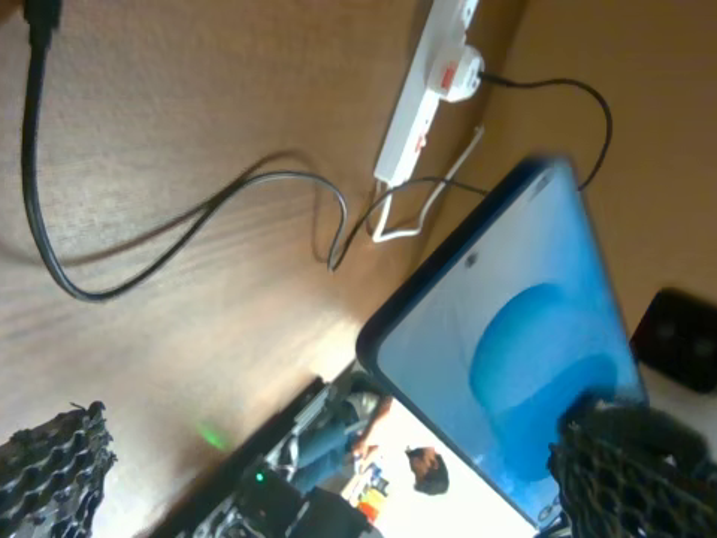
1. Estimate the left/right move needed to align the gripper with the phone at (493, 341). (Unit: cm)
Estimate: 4.6 centimetres to the right.
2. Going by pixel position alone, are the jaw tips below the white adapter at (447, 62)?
Yes.
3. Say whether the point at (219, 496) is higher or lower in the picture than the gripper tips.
The point at (219, 496) is lower in the picture.
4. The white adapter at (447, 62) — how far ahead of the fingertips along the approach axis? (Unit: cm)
40.9 centimetres along the approach axis.
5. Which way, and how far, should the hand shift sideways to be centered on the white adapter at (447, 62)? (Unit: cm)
Roughly 9.7 centimetres to the right.
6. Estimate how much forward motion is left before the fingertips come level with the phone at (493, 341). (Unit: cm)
Approx. 4.8 centimetres.
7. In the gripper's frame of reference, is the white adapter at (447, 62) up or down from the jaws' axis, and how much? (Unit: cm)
Around 4.9 centimetres up, I think.
